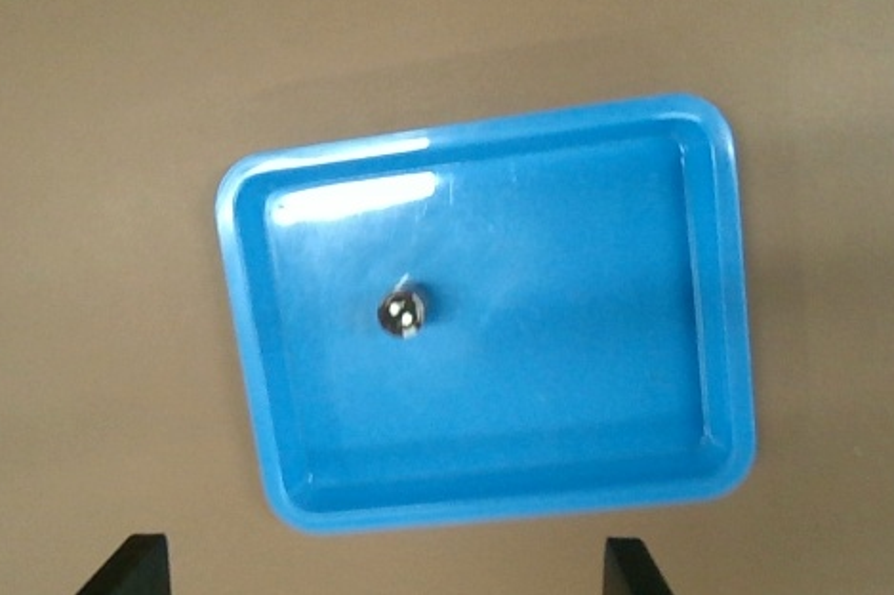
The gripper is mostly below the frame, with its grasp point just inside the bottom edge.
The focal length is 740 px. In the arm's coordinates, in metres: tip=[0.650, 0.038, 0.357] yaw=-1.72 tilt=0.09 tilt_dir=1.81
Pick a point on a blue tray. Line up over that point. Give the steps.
Blue tray: pixel (568, 376)
Going straight down, the gripper lands at: (461, 328)
Gap right in the image ≈ 0.073 m
Gap up in the image ≈ -0.036 m
Image right, in the arm's axes = (cos(yaw), sin(yaw)) = (cos(-1.72), sin(-1.72)) = (-0.149, -0.989)
Image up, in the arm's axes = (-sin(yaw), cos(yaw)) = (0.989, -0.149)
Move = gap right × image right + gap up × image up = 0.073 × (-0.149, -0.989) + (-0.036) × (0.989, -0.149) = (-0.046, -0.067) m
Target = tip + move = (0.650, 0.038) + (-0.046, -0.067) = (0.604, -0.029) m
Distance to move = √((-0.046)² + (-0.067)²) = 0.081 m
Lined up already (within 0.02 m)? 0.081 ≥ 0.02, so no
